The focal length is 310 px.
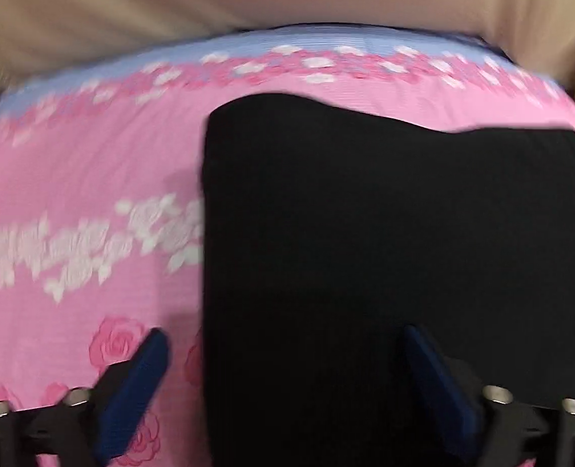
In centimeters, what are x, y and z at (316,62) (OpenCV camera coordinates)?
(3.8, -22.5, 36.4)

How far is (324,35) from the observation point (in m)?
0.421

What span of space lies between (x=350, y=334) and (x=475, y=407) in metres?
0.058

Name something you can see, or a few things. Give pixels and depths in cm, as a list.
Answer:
- black pants (383,261): 13.2 cm
- pink flowered bedsheet (30,311): 13.9 cm

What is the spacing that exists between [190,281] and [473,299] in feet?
0.467

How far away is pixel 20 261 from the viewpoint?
0.534 ft

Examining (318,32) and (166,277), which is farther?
(318,32)

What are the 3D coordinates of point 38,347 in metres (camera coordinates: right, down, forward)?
(-0.142, 0.063, 0.126)

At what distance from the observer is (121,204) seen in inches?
7.71

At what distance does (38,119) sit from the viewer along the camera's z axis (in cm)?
30.8

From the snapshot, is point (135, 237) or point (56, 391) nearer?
point (56, 391)

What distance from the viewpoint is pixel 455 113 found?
294 millimetres

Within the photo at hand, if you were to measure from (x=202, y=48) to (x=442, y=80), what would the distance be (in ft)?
1.155

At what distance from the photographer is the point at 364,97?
0.990ft

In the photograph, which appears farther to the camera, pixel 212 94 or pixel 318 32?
pixel 318 32

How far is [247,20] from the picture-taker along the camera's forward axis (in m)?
0.409

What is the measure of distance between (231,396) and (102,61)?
56.8 cm

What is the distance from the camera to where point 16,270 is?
158 millimetres
